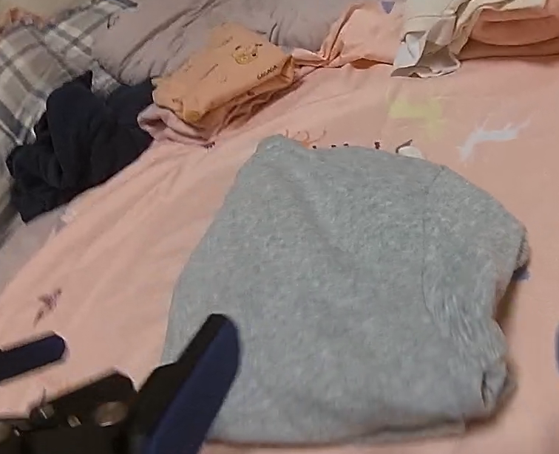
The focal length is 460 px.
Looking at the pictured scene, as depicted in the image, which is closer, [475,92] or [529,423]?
[529,423]

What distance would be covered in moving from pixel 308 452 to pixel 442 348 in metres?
0.108

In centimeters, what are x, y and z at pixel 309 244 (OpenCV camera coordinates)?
(1.9, 1.1, 29.4)

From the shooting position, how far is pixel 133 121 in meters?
0.680

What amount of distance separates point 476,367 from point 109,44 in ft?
3.209

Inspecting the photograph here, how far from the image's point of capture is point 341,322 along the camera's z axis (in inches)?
9.56

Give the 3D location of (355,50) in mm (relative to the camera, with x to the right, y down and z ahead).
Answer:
(96, -241, 583)

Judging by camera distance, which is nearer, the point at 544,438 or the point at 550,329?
the point at 544,438

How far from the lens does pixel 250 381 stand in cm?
25.8

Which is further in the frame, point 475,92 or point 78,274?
point 78,274

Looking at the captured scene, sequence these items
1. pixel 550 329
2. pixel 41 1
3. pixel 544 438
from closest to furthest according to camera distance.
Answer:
pixel 544 438, pixel 550 329, pixel 41 1

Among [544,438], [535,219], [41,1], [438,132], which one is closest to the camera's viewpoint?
[544,438]

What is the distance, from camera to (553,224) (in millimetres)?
277

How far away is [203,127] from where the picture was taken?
590mm

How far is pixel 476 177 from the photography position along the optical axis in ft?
1.129

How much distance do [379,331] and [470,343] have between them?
50mm

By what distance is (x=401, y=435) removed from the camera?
0.217 meters

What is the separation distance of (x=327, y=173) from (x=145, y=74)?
0.668 meters

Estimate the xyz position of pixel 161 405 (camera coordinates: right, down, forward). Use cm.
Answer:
(-2.5, 3.4, 8.3)

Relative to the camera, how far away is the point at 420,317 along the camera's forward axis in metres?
0.214

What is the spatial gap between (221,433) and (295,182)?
0.191 metres

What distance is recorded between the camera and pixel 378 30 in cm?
56.4

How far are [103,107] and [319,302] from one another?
517 millimetres
